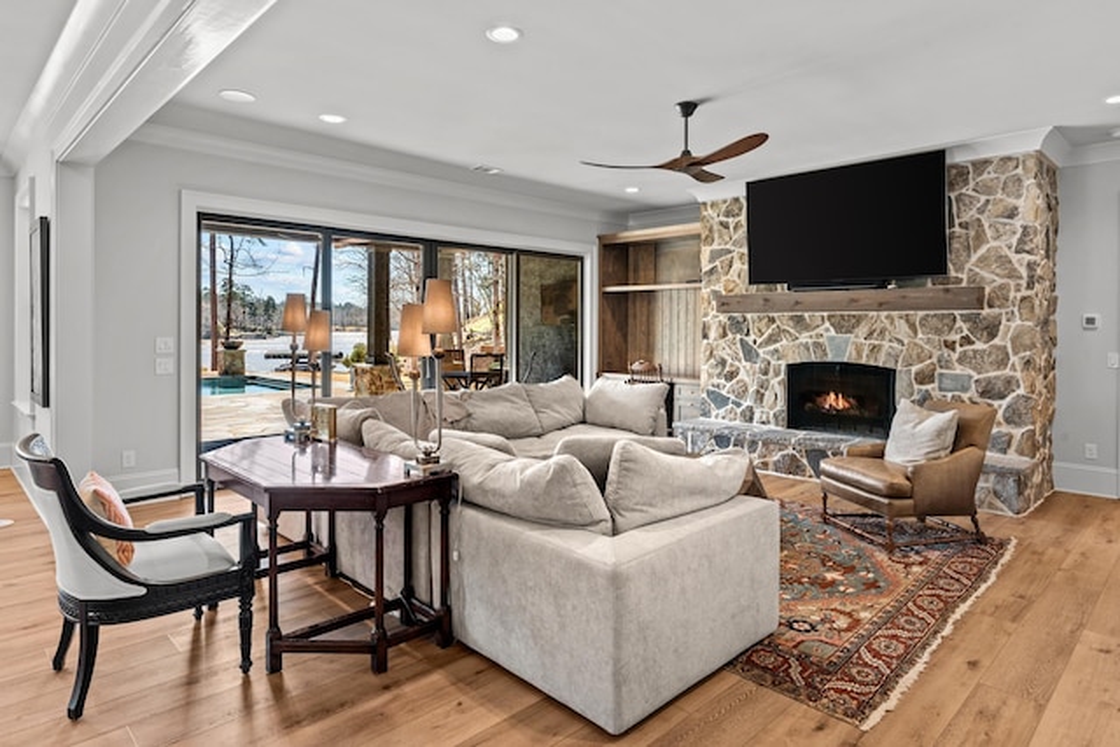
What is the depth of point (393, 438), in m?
3.414
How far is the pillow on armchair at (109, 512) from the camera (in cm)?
247.3
